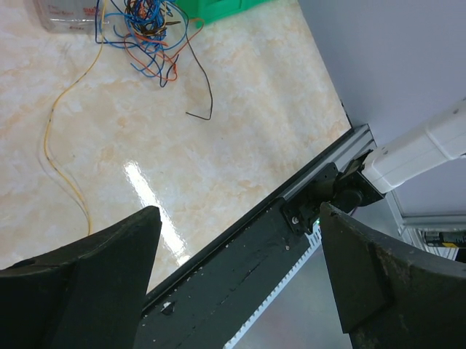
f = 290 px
Prompt: Say whether the arm needs to shift left or right to align with the green plastic compartment tray at (x=194, y=10).
a: left
b: right
Response: a: left

Prompt: I'd like the distance from the camera to the green plastic compartment tray at (x=194, y=10).
a: 30.5 inches
b: 16.8 inches
c: 9.2 inches
Response: b: 16.8 inches

